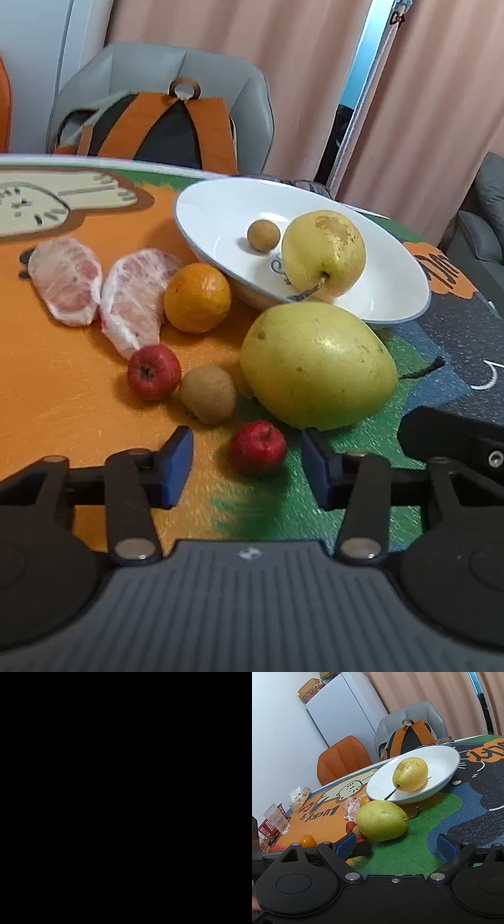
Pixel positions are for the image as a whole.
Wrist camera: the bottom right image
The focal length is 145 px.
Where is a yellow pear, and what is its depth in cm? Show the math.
Position in the image: (410, 773)
Opposite edges: (399, 762), (409, 791)
Span in pixels = √((409 - 399)² + (791 - 762)²) = 31 px
True span ≈ 5.7 cm
Depth = focal length × true span / span in pixels = 145 × 5.7 / 31 = 26.7 cm
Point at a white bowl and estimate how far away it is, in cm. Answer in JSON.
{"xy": [446, 759], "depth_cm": 29.0}
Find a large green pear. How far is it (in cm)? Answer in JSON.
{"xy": [382, 820], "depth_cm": 18.7}
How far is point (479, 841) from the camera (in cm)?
14.8
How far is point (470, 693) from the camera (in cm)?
98.8
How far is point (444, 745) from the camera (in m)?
0.396
